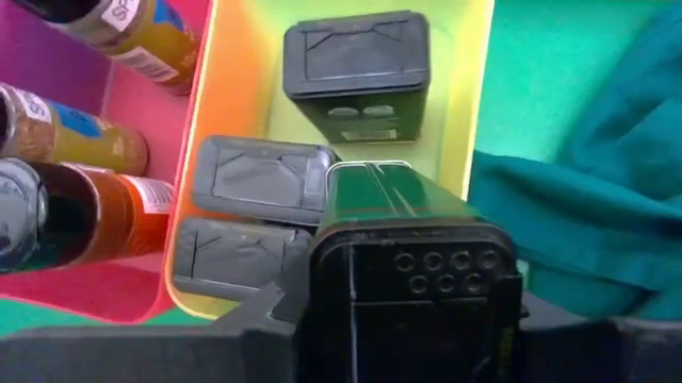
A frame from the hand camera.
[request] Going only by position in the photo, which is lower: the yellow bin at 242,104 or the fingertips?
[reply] the fingertips
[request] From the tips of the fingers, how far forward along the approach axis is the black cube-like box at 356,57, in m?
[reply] 0.046 m
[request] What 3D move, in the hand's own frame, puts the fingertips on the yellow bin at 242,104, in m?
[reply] 0.069 m to the left, 0.035 m up, 0.103 m forward
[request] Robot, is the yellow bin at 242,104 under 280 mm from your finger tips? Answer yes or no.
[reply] yes
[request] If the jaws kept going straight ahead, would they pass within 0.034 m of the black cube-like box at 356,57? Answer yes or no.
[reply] no
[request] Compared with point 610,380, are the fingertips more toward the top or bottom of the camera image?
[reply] top
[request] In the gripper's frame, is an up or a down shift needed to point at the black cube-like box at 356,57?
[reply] up
